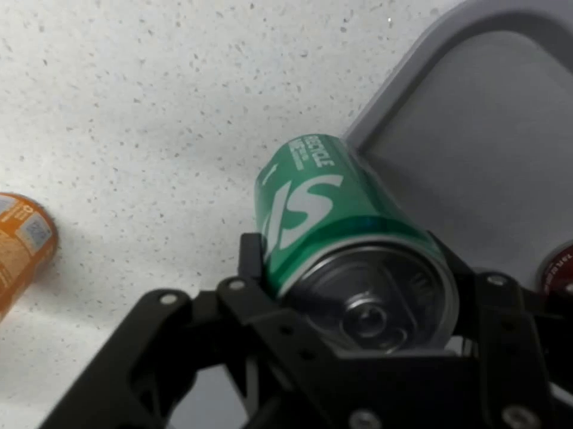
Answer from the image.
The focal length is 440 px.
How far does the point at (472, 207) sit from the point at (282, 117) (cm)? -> About 13.2cm.
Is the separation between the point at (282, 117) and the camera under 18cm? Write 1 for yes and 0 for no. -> 0
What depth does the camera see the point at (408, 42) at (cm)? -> Its depth is about 23.5cm.
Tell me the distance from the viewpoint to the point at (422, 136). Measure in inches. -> Somewhere near 10.1in.
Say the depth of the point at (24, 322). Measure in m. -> Its depth is about 0.307m.
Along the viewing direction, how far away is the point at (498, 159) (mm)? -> I'd say 266mm.
